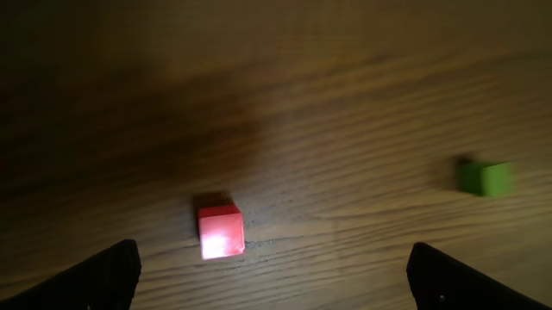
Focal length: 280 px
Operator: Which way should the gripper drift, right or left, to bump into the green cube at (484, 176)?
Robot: right
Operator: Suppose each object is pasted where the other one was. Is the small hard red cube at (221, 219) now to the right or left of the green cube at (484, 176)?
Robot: right
